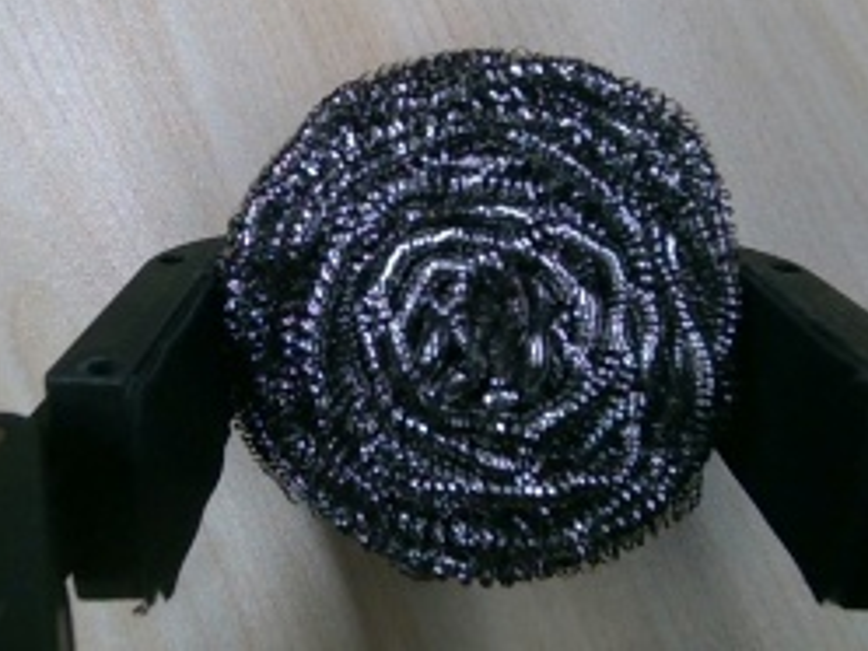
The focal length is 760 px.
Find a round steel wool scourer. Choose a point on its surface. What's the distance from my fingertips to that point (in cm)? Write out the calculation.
Where the fingertips would meet: pixel (451, 274), depth ≈ 11.2 cm
Round steel wool scourer: pixel (481, 253), depth ≈ 7.1 cm
Ahead = object depth - fingertip depth = 7.1 - 11.2 = -4.1 cm
Right of the fingertips ≈ 0.0 cm
Down from the fingertips ≈ -0.4 cm
Total distance = √(ahead² + right² + down²) = √((-4.1)² + 0.0² + (-0.4)²) = 4.1 cm
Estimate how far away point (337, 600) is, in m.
0.112
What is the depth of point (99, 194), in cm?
11.7
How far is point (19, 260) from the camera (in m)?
0.117
